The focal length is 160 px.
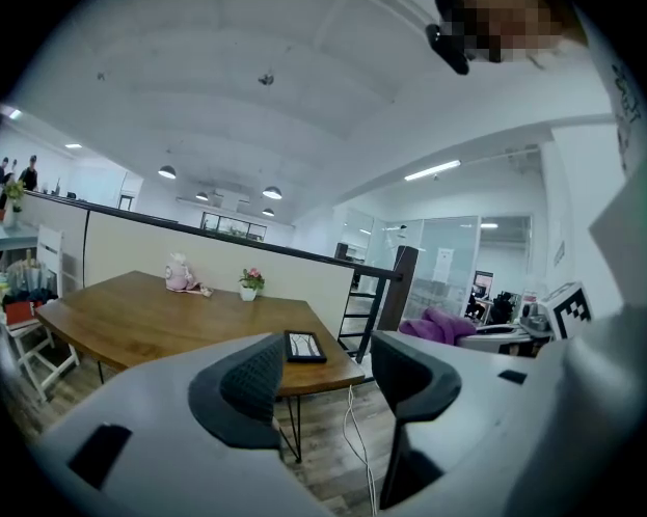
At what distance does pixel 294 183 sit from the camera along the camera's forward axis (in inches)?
194.00

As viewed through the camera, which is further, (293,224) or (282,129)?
(293,224)

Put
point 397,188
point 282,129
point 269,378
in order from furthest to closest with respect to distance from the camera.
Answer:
1. point 397,188
2. point 282,129
3. point 269,378

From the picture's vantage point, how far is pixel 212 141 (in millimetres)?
3068

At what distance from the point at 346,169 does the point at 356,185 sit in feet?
2.27

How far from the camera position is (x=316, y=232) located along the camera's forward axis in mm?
4247

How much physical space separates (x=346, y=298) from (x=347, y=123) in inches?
128.22

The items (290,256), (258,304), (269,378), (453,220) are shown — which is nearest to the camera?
(269,378)

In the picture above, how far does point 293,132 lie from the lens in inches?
113.32

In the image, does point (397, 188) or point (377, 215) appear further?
point (377, 215)

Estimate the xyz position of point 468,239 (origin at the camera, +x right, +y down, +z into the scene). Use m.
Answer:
(2.586, -0.341, 2.159)

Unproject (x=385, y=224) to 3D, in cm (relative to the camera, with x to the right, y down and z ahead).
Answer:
(176.5, -96.0, 418.7)

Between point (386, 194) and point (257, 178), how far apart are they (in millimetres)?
4228

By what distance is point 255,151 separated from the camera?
11.559ft

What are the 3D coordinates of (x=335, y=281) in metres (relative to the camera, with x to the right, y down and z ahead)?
(0.080, 0.150, 0.988)

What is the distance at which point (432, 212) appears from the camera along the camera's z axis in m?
2.87

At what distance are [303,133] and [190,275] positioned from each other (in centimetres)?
366.1

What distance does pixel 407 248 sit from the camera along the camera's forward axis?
1.33 meters

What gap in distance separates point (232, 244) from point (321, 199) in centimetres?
342.4

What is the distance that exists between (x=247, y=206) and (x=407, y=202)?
5316mm

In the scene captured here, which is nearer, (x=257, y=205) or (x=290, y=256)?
(x=290, y=256)

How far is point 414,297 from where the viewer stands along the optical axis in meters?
3.00

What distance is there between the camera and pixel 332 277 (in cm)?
97.7
